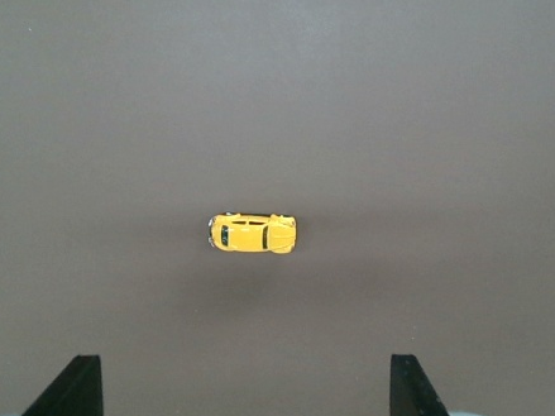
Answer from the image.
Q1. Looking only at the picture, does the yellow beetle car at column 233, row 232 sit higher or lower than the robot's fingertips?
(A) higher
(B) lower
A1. A

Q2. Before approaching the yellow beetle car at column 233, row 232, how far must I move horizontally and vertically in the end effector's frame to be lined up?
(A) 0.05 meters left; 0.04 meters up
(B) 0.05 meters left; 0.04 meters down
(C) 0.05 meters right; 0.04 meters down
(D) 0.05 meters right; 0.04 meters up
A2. B

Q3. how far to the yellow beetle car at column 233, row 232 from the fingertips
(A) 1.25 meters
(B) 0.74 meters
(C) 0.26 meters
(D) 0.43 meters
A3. D

